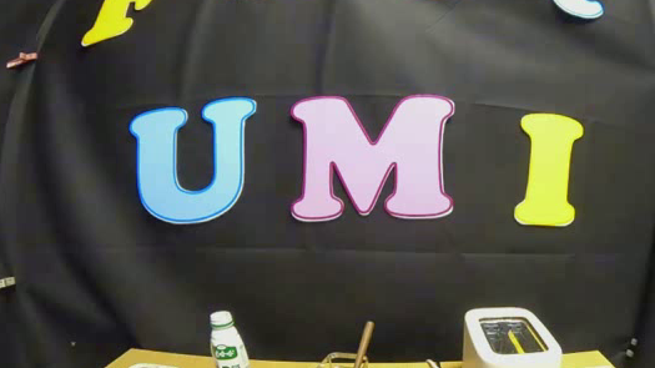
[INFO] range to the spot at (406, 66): 930 mm.
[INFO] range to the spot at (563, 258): 863 mm.
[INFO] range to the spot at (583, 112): 883 mm.
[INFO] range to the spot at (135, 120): 956 mm.
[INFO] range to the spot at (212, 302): 959 mm.
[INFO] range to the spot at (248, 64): 957 mm.
